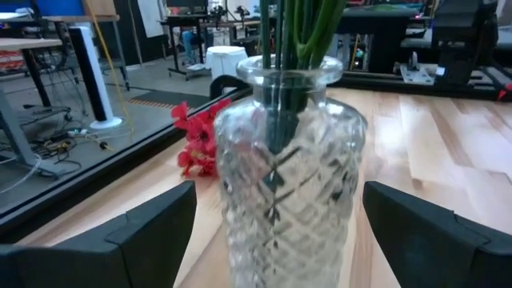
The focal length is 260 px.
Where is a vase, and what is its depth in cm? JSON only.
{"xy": [290, 133], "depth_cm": 7.8}
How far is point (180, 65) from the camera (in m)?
4.414
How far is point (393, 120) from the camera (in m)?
0.390
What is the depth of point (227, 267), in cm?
16.9
